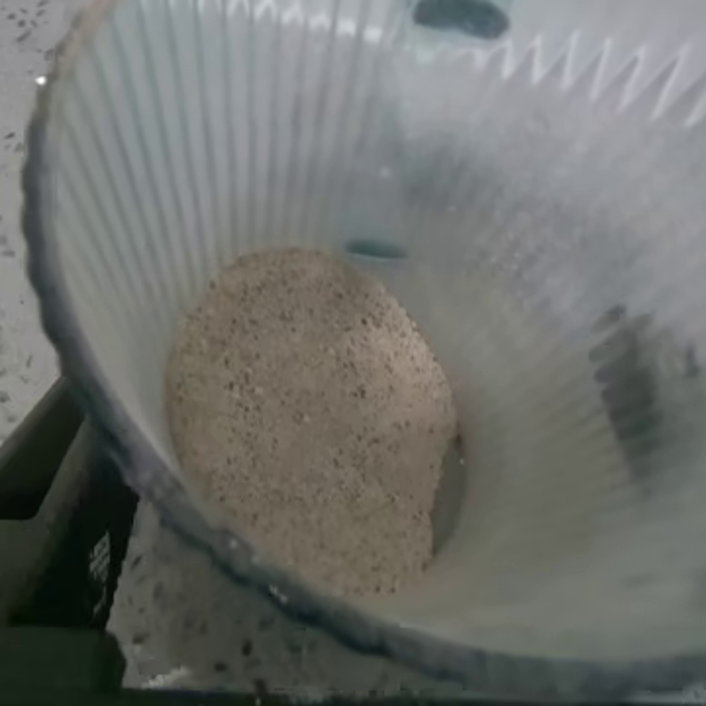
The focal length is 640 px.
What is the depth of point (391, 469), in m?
0.148
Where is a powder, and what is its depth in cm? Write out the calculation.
Location: (308, 391)
Endpoints: (205, 295), (432, 539)
Span in pixels = √((432 - 205)² + (539 - 295)²) = 333 px
Real span ≈ 7.8 cm
Distance = focal length · real span / span in pixels = 640 · 7.8 / 333 = 15.0 cm
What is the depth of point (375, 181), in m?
0.147
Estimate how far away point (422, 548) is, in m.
0.143
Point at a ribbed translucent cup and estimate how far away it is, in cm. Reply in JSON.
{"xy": [597, 169], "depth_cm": 12.5}
